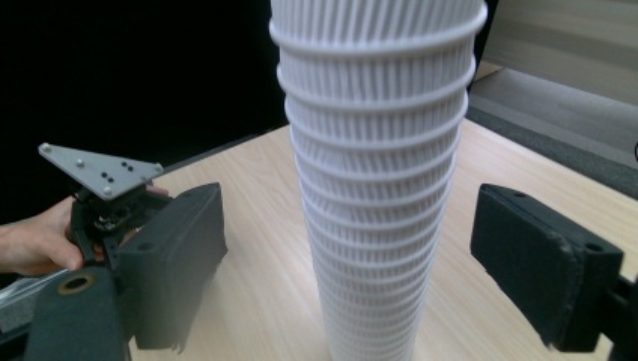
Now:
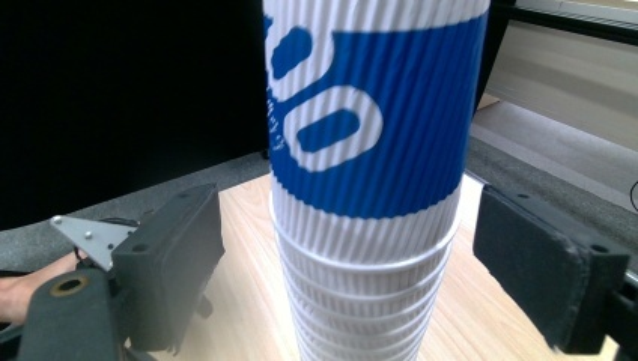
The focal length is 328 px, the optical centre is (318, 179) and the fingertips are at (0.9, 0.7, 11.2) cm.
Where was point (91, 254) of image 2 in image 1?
[83, 181]
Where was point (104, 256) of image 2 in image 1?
[98, 184]
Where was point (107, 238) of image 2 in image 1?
[100, 167]
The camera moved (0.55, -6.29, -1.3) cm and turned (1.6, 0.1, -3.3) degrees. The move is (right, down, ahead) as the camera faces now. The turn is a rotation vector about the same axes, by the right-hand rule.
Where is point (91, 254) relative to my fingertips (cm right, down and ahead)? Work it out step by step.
Same point in image 1: (83, 181)
Lens distortion: small
Corrected for the turn = (83, 181) rotated by (-1.6, -0.1, 3.3) degrees = (82, 177)
Parallax in y = 177 - 254 = -77 px
Pixels from centre = 177 - 179 = -2 px
Depth = (focal length * move down - pixels from centre * move ahead) / parallax = (328 * (-6.29) - (-2) * (-1.3)) / (-77) = (-2063.12 - 2.6) / (-77) = -2065.72 / (-77) = 26.8 cm
Right of the camera ≈ -18.8 cm
Down from the camera ≈ 6.2 cm
From the fingertips = (right, down, depth) - fingertips = (-18.8, 6.2, 26.8) - (0.9, 0.7, 11.2) = (-19.7, 5.5, 15.6) cm
Would closing now pinch that exact spot? no
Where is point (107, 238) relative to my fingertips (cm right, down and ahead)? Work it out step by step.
Same point in image 1: (100, 167)
Lens distortion: small
Corrected for the turn = (100, 167) rotated by (-1.6, -0.1, 3.3) degrees = (100, 164)
Parallax in y = 164 - 238 = -74 px
Pixels from centre = 164 - 179 = -15 px
Depth = (focal length * move down - pixels from centre * move ahead) / parallax = (328 * (-6.29) - (-15) * (-1.3)) / (-74) = (-2063.12 - 19.5) / (-74) = -2082.62 / (-74) = 28.1 cm
Right of the camera = (x - centre x) * depth / focal length = (107 - 318) * 28.1 / 328 = -18.1 cm
Down from the camera = (y - centre y) * depth / focal length = (238 - 179) * 28.1 / 328 = 5.1 cm
From the fingertips = (right, down, depth) - fingertips = (-18.1, 5.1, 28.1) - (0.9, 0.7, 11.2) = (-19.0, 4.4, 16.9) cm
Would closing now pinch that exact spot? no
